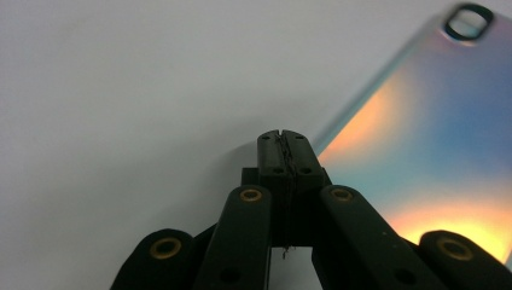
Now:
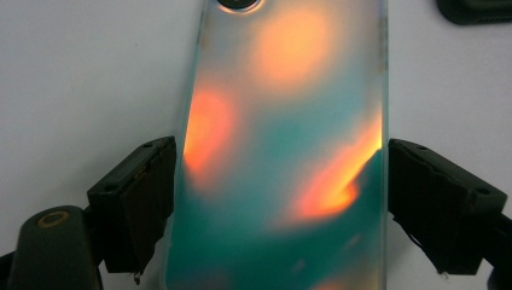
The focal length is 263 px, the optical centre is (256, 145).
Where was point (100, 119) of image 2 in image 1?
[358, 103]
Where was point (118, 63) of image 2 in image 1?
[372, 67]
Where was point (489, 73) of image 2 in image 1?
out of view
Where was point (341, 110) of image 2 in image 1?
out of view
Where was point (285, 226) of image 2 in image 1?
out of view
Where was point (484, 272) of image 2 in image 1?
out of view
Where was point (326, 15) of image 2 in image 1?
out of view
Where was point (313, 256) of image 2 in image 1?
out of view
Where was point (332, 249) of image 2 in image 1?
out of view
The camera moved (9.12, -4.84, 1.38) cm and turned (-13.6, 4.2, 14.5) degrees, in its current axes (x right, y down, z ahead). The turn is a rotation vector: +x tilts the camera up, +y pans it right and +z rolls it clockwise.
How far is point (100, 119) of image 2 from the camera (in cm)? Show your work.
In image 1: (358, 103)
Lens distortion: small
With the camera's turn undone = (358, 103) rotated by (13.6, -4.2, -14.5) degrees = (321, 14)
Shift in x = 321 - 100 = 221 px
Pixels from centre = 321 - 256 = 65 px
Depth = (focal length * move right - pixels from centre * move ahead) / shift = (263 * 9.12 - 65 * 1.38) / 221 = (2398.56 - 89.7) / 221 = 2308.86 / 221 = 10.4 cm
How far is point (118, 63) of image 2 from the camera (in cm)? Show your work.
In image 1: (372, 67)
Lens distortion: small
With the camera's turn undone = (372, 67) rotated by (13.6, -4.2, -14.5) degrees = (329, -32)
Shift in x = 329 - 118 = 211 px
Pixels from centre = 329 - 256 = 73 px
Depth = (focal length * move right - pixels from centre * move ahead) / shift = (263 * 9.12 - 73 * 1.38) / 211 = (2398.56 - 100.74) / 211 = 2297.82 / 211 = 10.9 cm
